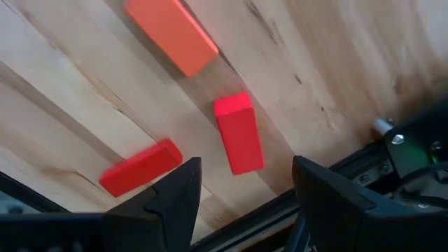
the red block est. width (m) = 0.028
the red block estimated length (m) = 0.067
